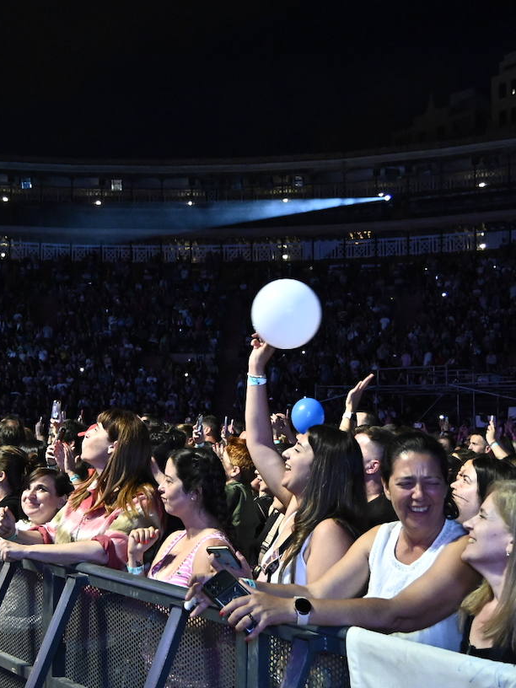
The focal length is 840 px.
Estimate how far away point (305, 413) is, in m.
6.586
